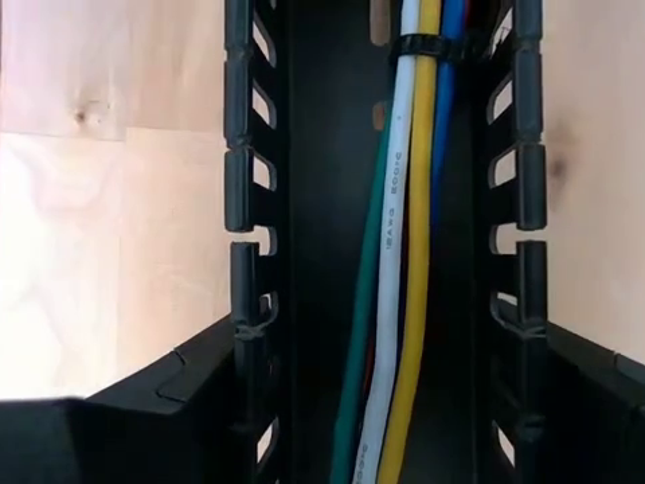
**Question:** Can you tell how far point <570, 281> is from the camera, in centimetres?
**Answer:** 13.0

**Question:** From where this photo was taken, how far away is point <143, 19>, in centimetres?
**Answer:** 14.2

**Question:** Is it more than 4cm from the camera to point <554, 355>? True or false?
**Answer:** True

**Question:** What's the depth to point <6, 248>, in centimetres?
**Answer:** 15.2

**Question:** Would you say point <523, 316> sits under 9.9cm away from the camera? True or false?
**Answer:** True

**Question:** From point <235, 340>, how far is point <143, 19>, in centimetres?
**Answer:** 11.7

